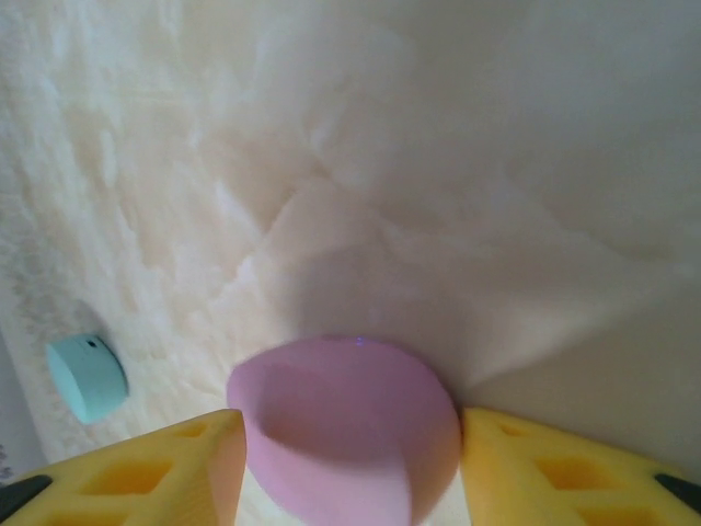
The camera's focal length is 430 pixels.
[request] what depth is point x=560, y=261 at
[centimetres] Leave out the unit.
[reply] 7.2
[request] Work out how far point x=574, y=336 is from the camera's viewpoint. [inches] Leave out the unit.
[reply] 2.9
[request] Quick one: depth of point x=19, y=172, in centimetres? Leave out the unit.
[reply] 28.7
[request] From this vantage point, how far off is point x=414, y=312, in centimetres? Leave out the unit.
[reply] 9.5
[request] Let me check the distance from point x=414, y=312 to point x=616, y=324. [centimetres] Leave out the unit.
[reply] 3.9
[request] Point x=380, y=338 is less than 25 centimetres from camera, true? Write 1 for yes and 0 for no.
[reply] 1
